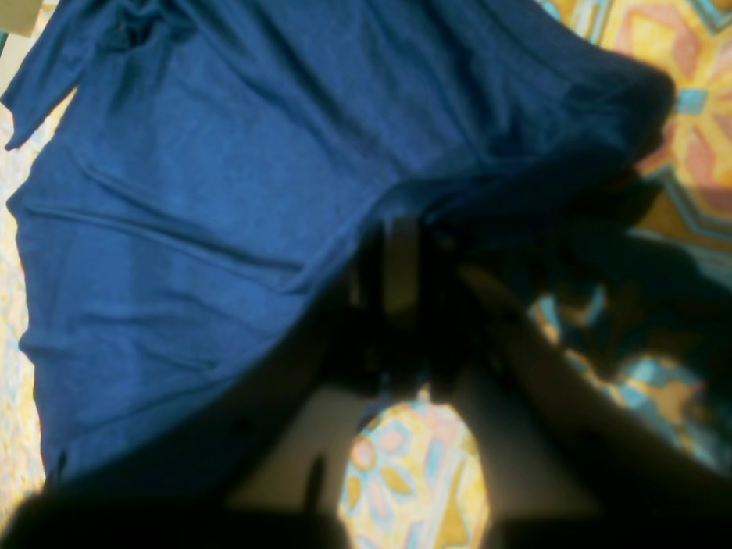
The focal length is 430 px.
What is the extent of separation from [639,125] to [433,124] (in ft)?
0.246

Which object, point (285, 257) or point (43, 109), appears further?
point (43, 109)

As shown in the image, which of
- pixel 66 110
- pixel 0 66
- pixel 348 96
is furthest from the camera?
pixel 0 66

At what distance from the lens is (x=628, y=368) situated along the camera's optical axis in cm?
13.6

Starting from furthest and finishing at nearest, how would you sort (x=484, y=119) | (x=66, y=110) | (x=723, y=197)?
(x=66, y=110) → (x=484, y=119) → (x=723, y=197)

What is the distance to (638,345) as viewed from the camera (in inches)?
5.27

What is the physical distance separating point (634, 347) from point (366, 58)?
0.166m

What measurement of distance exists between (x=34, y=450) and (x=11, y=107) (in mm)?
441

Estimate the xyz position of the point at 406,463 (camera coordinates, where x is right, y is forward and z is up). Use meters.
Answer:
(0.019, 0.194, -0.086)

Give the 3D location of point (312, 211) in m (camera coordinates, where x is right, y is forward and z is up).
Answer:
(-0.027, 0.223, 0.032)

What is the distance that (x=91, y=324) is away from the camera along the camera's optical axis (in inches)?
15.42

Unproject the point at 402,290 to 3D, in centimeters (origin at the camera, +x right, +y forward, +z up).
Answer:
(0.8, 9.5, -0.3)

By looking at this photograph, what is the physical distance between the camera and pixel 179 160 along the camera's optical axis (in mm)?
310

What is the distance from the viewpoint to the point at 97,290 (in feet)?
1.271

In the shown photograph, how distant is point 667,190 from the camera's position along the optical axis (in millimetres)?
129

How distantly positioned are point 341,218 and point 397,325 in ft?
0.396

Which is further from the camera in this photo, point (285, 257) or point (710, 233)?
point (285, 257)

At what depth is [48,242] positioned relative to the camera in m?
0.470

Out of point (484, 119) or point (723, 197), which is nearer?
point (723, 197)

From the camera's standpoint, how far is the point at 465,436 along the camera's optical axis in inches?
6.90

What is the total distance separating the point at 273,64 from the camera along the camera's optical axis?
23.5 cm

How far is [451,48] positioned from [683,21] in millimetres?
79
